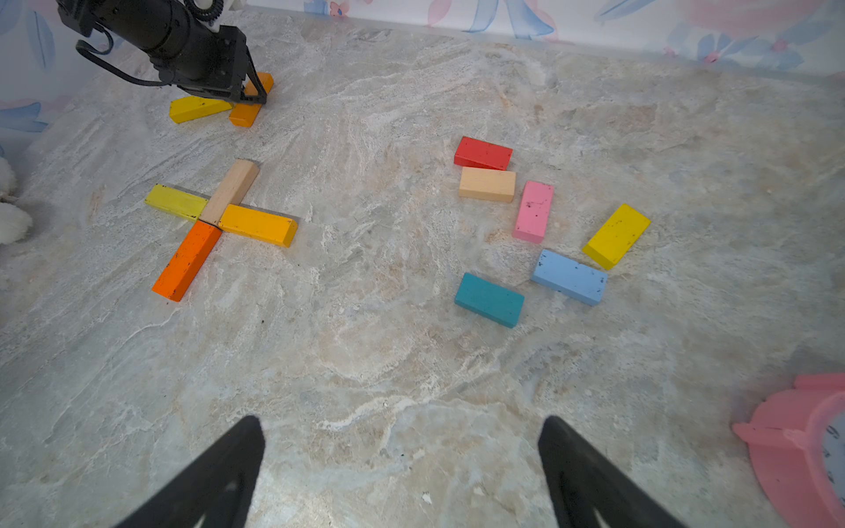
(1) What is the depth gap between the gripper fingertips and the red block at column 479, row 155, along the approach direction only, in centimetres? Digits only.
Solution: 30.1
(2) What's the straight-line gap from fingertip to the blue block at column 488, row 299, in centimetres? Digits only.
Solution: 20.7
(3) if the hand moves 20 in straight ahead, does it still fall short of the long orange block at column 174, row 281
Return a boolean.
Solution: false
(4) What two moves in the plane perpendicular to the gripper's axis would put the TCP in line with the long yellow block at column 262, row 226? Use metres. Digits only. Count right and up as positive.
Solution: [-0.166, -0.028]
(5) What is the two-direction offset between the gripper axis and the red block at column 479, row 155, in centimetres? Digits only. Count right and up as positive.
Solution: [8.5, 4.0]
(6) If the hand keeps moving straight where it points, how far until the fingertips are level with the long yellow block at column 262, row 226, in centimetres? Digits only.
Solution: 26.0
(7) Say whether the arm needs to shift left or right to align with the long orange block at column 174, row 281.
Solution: left
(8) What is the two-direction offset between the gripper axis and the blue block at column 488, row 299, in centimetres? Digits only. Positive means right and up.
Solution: [7.9, -6.8]
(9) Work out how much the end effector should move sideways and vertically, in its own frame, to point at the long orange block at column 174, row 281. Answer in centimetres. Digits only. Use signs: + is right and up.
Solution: [-25.7, -7.5]
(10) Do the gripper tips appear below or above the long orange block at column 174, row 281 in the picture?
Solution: below
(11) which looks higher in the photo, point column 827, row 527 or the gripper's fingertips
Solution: the gripper's fingertips
